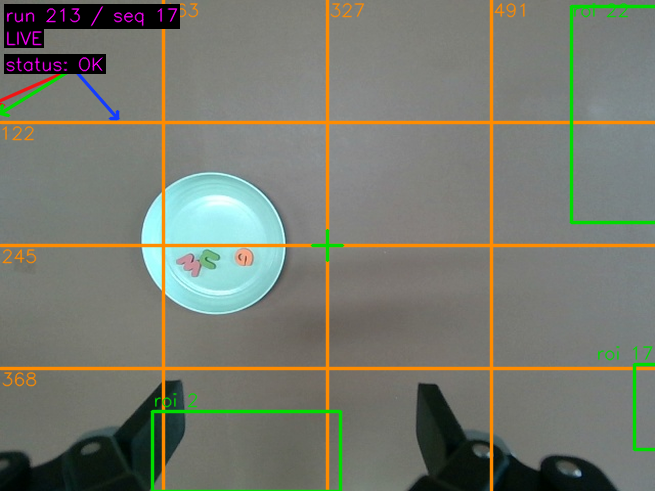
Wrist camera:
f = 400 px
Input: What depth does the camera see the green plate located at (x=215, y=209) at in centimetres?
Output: About 56.1 centimeters.
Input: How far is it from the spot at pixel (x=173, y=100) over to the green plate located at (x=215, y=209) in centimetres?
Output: About 15.9 centimeters.
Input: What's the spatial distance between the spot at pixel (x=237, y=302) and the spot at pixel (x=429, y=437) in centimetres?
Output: About 46.6 centimeters.
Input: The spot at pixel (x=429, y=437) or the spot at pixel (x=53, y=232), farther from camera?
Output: The spot at pixel (x=53, y=232).
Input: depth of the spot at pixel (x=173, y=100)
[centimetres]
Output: About 54.4 centimeters.
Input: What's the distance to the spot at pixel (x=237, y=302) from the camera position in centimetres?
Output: About 56.5 centimeters.
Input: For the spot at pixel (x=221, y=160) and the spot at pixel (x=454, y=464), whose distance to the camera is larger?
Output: The spot at pixel (x=221, y=160).
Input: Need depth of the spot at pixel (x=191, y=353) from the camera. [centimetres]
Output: About 59.5 centimeters.
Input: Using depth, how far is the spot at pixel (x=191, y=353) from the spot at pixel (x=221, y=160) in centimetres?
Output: About 29.1 centimeters.
